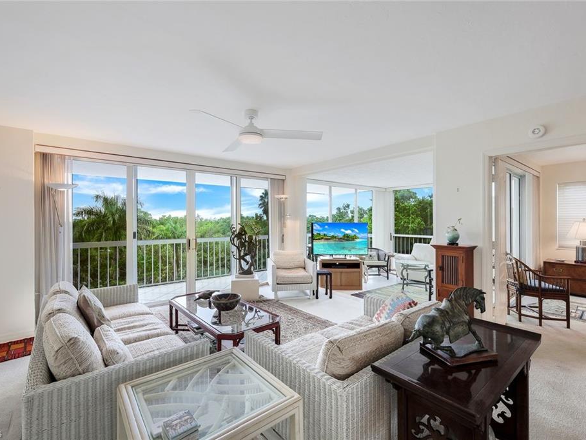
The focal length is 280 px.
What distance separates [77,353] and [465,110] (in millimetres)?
3508

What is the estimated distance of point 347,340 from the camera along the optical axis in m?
1.43

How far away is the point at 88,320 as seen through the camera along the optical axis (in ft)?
6.83

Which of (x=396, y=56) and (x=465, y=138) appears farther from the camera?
(x=465, y=138)

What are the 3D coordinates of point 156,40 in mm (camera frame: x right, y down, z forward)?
(-810, -1063, 1639)

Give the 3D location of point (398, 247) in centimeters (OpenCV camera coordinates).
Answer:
(289, 75, 777)

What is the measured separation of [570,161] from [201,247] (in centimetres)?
658

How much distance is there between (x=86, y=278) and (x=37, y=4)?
3.57m

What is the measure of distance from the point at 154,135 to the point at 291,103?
1.96 meters

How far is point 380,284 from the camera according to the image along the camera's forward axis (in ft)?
19.3

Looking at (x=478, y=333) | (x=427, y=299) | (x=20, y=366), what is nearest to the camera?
(x=478, y=333)

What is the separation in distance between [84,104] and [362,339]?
3.01 meters

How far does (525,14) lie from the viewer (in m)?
1.48

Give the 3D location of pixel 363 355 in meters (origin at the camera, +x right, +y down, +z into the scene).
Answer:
(0.36, 0.70, 1.47)

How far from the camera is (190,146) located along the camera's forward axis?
4.00 m

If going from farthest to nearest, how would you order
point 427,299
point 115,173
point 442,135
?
point 427,299
point 115,173
point 442,135

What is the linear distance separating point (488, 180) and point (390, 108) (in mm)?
1363

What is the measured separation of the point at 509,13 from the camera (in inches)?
58.1

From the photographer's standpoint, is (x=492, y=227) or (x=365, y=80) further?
(x=492, y=227)

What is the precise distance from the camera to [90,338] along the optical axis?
1590mm

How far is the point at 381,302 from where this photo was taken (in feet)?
8.54

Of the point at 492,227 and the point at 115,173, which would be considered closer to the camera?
the point at 492,227

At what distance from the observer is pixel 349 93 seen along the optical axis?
2351 mm
